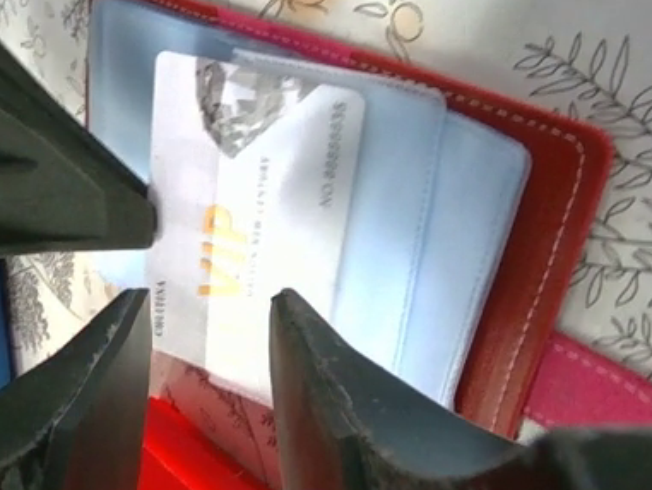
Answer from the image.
**From this vantage point, how far off is the spot at (421, 134) in m?**
0.153 meters

**Can you tell me whether the spot at (409, 398) or the spot at (53, 196) is closer to the camera?**
the spot at (409, 398)

**Give the depth of the spot at (267, 406) relative to the camera. Give it in m.**
0.224 meters

